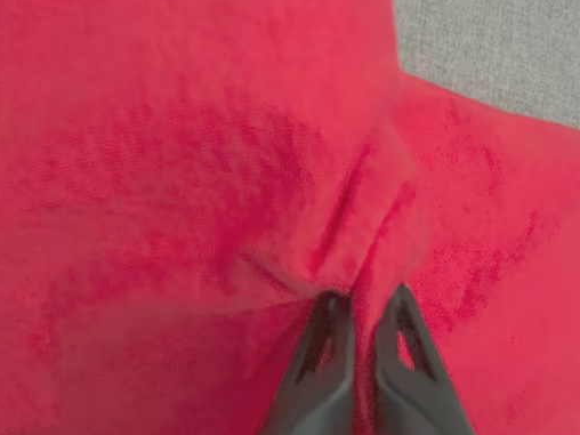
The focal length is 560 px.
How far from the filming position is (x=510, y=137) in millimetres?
203

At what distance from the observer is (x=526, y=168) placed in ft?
0.659

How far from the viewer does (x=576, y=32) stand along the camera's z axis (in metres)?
0.253

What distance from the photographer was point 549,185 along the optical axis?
0.201 m

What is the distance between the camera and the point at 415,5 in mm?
223

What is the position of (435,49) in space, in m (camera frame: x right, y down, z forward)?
(0.058, -0.067, 0.224)

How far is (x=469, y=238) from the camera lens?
7.53 inches

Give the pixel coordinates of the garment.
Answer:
[11, 186]

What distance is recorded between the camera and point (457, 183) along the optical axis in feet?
0.638

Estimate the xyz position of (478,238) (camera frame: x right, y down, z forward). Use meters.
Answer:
(0.066, 0.007, 0.193)

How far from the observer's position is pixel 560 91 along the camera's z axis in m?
0.243
